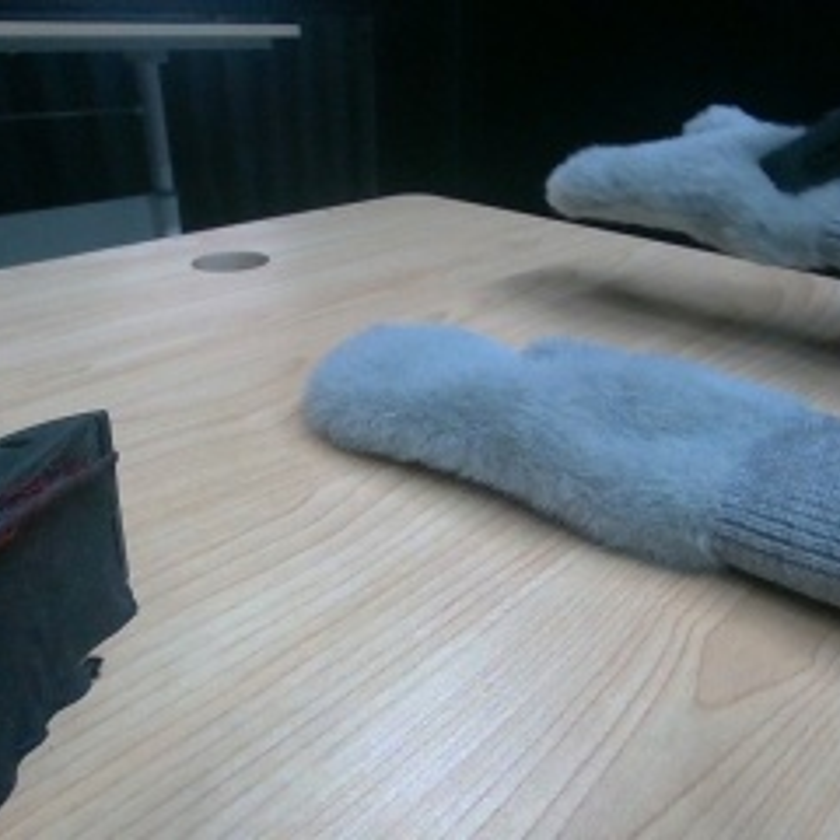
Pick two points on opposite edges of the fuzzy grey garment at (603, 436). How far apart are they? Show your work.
Actual size: about 5.7 cm
Edges: (576, 531), (626, 356)
Size in pixels = sqrt((626 - 576)^2 + (531 - 356)^2) = 182 px
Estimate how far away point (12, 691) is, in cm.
6.9
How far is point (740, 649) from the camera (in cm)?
18.3
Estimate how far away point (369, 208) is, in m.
0.635
